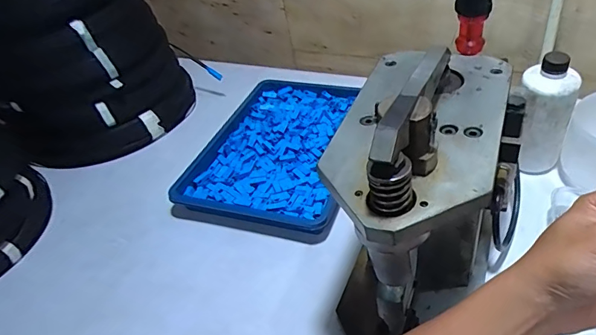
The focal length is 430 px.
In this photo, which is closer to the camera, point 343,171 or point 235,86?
point 343,171

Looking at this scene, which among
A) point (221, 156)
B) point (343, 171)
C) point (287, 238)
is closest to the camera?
point (343, 171)

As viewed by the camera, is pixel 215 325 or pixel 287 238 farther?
pixel 287 238

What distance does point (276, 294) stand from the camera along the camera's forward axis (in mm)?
510

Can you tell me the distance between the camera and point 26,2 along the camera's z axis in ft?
1.739

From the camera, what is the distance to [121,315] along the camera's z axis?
542 mm

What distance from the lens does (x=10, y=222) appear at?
58.4 cm

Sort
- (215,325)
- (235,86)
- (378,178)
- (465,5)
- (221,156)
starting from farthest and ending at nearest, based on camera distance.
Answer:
(235,86), (221,156), (215,325), (465,5), (378,178)

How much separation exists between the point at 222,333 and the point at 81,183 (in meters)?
0.414

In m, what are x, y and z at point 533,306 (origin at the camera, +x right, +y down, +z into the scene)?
(0.160, 0.094, 0.264)

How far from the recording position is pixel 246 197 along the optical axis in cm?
62.9

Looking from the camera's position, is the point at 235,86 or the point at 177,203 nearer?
the point at 177,203

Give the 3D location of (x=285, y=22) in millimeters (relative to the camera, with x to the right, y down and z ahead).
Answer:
(-20, -312, 985)

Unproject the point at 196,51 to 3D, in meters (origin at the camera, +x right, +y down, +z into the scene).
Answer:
(-0.235, -0.276, 1.126)

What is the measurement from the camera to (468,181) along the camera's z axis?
0.962 feet

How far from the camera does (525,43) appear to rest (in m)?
0.756

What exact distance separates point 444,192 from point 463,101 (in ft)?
0.404

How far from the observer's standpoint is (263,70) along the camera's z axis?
0.929m

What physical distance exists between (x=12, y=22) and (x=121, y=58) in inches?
6.98

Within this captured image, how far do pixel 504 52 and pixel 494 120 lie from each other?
519 millimetres

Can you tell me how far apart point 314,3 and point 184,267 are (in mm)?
616

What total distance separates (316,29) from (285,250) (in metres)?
0.579

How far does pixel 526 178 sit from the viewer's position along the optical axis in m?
0.575
